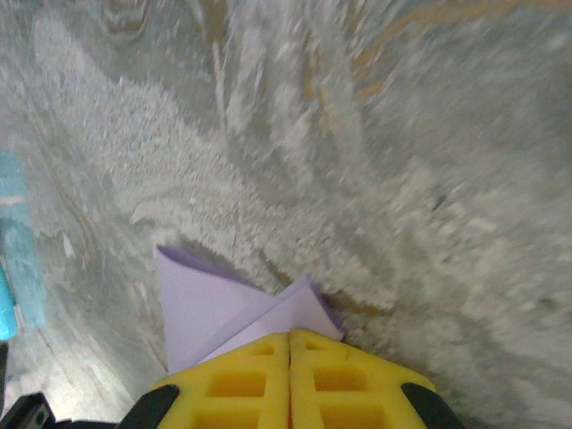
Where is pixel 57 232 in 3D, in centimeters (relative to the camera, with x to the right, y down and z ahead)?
(-15.8, 1.2, 23.8)

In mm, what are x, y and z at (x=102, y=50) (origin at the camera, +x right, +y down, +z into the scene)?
(-73, -65, 137)

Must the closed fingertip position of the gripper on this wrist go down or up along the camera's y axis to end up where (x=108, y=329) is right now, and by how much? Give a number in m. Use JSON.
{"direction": "down", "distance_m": 0.033}

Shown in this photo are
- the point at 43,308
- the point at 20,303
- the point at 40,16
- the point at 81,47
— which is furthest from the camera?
the point at 20,303

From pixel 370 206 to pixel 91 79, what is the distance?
0.458 ft

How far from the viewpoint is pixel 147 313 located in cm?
16.1

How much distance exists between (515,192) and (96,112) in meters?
0.16

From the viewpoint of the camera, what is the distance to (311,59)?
73mm

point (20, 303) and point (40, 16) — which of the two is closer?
point (40, 16)

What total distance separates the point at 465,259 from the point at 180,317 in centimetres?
10.9

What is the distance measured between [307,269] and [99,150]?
0.12 meters

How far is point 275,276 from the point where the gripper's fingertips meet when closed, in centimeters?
1.9

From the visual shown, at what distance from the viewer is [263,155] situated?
0.09 metres

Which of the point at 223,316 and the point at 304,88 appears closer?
the point at 304,88

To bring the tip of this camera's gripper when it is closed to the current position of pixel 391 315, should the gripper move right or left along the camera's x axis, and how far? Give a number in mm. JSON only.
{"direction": "right", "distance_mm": 21}

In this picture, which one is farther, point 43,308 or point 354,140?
point 43,308

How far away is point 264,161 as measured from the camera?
89 mm

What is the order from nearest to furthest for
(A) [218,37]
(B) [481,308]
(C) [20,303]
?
(B) [481,308] → (A) [218,37] → (C) [20,303]

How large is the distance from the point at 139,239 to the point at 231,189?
7.1 cm

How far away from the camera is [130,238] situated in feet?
0.51

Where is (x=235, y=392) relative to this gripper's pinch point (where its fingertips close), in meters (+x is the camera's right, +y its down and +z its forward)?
(-0.012, 0.002, -0.020)

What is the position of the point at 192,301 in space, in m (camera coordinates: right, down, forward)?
(-0.034, 0.031, 0.126)

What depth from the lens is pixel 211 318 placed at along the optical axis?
0.396 ft

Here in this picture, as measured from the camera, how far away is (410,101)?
0.06m

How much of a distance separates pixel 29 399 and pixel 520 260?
0.23 metres

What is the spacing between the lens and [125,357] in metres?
0.20

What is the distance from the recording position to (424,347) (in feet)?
0.23
